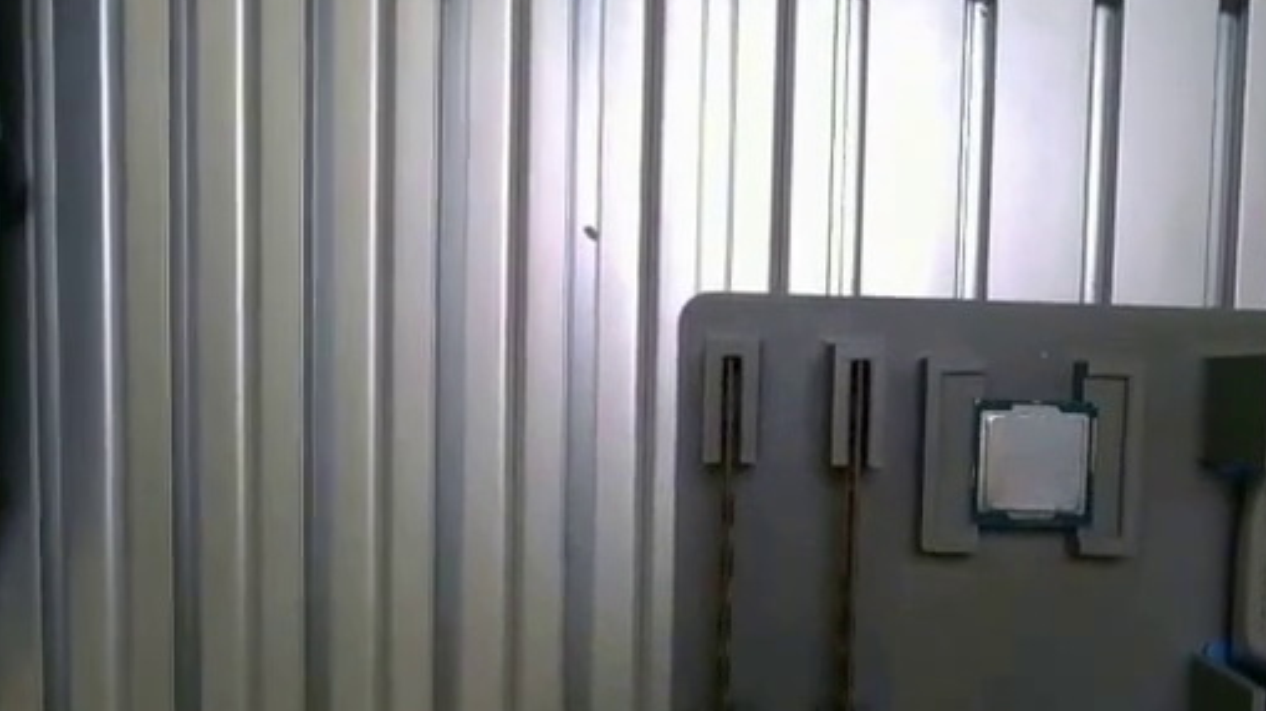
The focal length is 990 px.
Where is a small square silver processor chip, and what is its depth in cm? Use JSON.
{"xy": [1033, 448], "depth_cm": 28.5}
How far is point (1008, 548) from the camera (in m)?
0.298
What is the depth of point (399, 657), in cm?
30.2
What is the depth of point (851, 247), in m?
0.299
